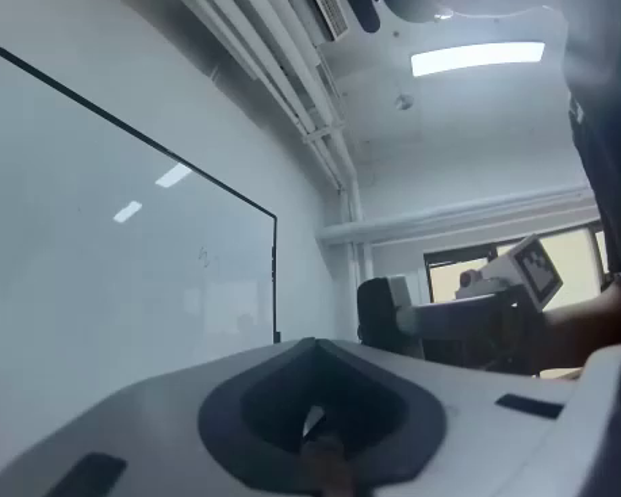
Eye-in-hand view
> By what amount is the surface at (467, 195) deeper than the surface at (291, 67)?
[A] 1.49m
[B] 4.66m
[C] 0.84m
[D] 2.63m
C
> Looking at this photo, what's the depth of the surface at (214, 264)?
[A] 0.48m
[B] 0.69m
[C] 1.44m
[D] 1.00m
B
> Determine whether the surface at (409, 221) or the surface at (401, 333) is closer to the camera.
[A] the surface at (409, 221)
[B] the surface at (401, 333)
B
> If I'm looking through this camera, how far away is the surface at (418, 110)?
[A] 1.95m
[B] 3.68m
A
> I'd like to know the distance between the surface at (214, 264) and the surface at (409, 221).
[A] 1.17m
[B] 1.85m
B
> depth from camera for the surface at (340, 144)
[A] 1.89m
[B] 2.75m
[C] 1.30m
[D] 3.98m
A
